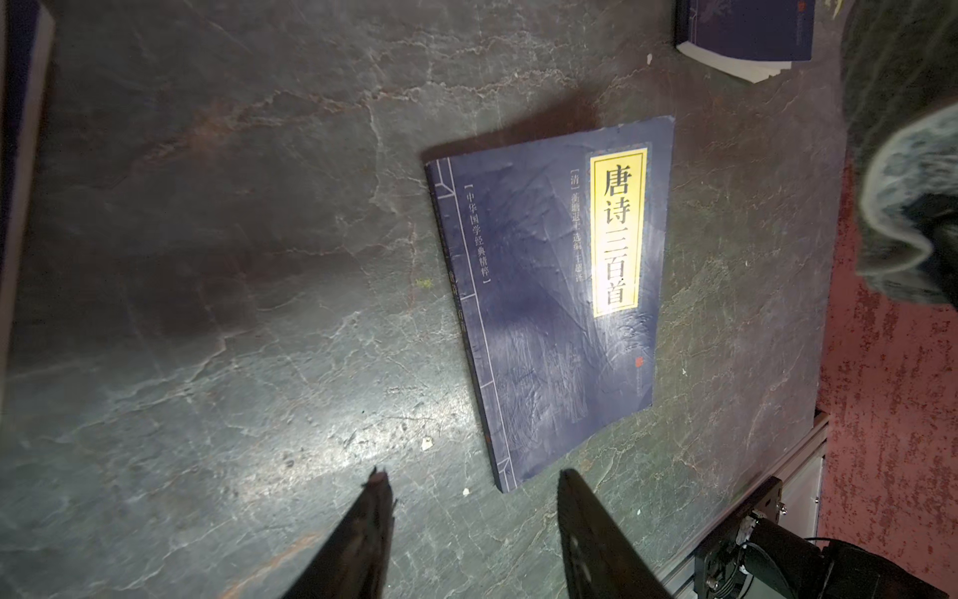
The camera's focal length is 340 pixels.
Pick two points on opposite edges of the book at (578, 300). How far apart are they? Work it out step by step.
True span ≈ 19.0 cm
Edges: (548, 139), (603, 427)
Apparent span = sqrt((603 - 548)^2 + (427 - 139)^2) = 293 px
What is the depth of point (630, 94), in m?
0.237
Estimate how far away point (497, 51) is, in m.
0.180
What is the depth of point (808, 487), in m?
0.553
